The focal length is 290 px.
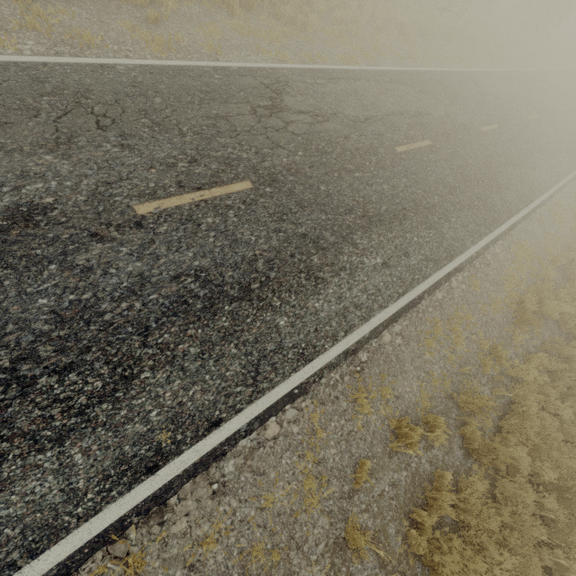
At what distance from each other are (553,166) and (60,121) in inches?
731

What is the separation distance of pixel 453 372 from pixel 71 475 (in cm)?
671

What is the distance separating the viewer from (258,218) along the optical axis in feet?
18.2

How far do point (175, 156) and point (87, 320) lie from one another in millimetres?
3341

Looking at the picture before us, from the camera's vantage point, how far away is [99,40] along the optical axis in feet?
20.3

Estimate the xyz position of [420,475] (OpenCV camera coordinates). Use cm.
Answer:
(230, 325, 499)

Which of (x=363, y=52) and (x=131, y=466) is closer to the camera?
(x=131, y=466)

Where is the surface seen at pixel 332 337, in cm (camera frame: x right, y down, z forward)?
(81, 91, 522)

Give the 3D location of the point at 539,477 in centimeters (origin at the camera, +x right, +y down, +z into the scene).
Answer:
(530, 399, 607)

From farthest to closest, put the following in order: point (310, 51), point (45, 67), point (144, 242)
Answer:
point (310, 51), point (45, 67), point (144, 242)

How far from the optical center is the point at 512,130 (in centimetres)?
1310

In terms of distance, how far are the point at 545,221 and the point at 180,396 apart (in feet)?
46.5

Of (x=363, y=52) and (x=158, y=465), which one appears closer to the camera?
(x=158, y=465)

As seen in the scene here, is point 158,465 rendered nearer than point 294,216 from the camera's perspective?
Yes

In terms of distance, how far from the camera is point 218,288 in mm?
4672

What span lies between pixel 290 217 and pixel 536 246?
31.6ft

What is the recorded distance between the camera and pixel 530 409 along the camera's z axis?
6121 millimetres

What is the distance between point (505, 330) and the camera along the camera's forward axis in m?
7.50

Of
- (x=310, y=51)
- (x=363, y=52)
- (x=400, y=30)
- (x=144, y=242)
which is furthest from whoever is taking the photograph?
(x=400, y=30)

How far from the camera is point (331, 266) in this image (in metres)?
5.80

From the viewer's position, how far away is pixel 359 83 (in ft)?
31.0

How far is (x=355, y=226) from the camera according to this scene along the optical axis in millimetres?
6523

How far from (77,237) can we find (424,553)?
6968 millimetres
